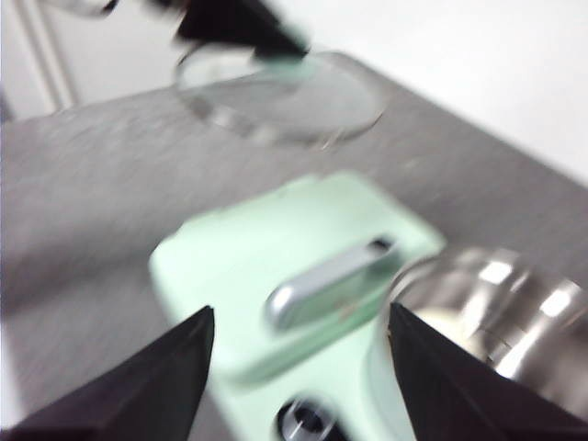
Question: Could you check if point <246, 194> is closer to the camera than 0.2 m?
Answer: no

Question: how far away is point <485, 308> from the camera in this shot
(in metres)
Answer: ~0.333 m

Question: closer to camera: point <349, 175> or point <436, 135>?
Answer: point <349, 175>

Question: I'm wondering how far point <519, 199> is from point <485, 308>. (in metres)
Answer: ~0.334 m

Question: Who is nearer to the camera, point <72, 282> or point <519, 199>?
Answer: point <72, 282>

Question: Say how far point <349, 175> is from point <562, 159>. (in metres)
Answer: ~0.410 m

